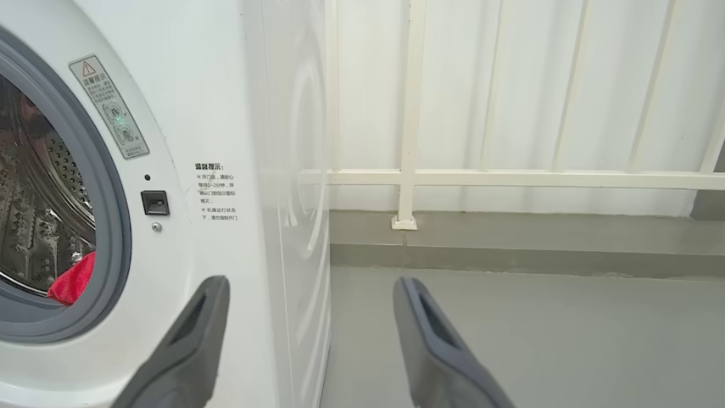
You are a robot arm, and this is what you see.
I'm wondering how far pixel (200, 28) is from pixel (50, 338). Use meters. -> 0.369 meters
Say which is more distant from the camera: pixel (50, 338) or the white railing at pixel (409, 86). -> The white railing at pixel (409, 86)
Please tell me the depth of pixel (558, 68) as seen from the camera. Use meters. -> 1.294 meters
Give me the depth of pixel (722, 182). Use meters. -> 1.331 meters
